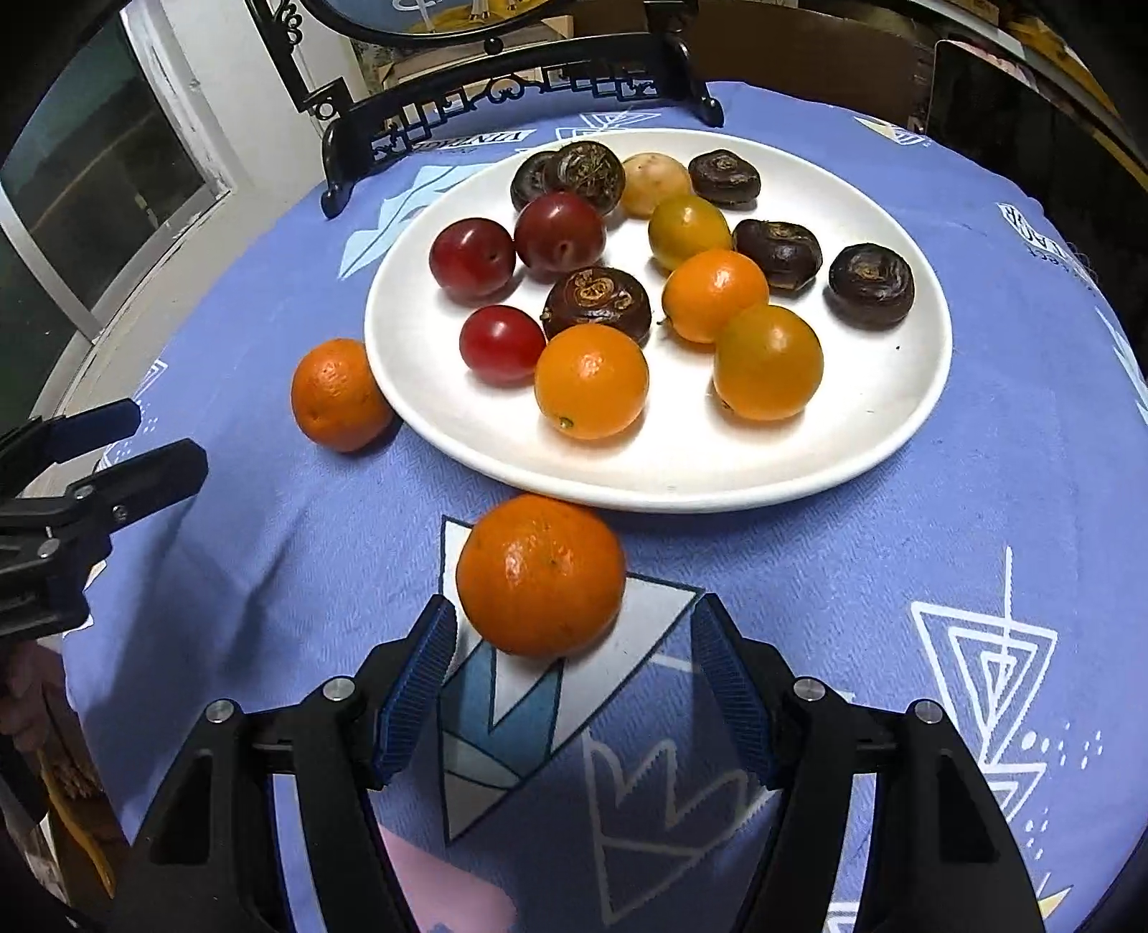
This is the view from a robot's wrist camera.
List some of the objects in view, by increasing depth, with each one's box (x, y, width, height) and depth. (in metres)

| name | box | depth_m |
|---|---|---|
| dark brown water chestnut | [827, 243, 88, 86] | 0.136 |
| white oval plate | [365, 129, 587, 383] | 0.140 |
| dark brown water chestnut | [540, 266, 111, 78] | 0.148 |
| dark brown water chestnut | [734, 220, 89, 71] | 0.151 |
| dark brown water chestnut | [543, 141, 82, 75] | 0.169 |
| pale yellow round fruit | [621, 152, 71, 67] | 0.180 |
| dark brown water chestnut | [689, 149, 72, 58] | 0.187 |
| dark brown water chestnut | [510, 151, 45, 60] | 0.195 |

